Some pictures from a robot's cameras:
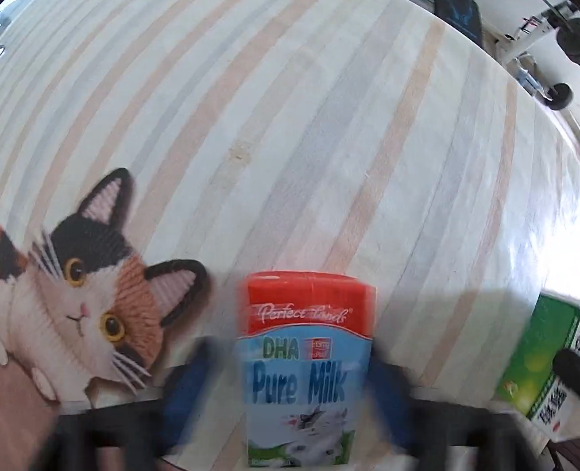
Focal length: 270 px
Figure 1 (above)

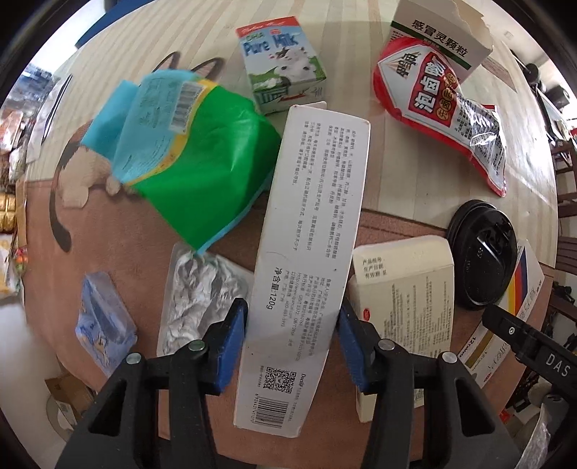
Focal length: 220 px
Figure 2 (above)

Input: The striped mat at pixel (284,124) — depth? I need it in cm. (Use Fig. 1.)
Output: 11.8 centimeters
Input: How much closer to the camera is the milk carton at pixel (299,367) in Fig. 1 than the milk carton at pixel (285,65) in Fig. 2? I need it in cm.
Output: 2.6 centimeters
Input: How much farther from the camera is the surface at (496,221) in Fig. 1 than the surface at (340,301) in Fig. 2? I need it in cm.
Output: 2.8 centimeters
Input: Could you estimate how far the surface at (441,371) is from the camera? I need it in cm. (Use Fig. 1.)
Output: 11.4 centimeters
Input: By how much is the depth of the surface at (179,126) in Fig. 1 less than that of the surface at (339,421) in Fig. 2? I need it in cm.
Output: 4.4 centimeters
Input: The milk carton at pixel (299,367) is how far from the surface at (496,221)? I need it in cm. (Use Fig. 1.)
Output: 13.5 centimeters
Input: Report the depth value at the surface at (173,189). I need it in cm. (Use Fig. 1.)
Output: 11.1 centimeters
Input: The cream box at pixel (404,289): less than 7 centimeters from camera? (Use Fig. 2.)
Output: no
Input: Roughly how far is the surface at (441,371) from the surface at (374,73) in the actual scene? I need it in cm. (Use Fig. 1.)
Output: 16.3 centimeters
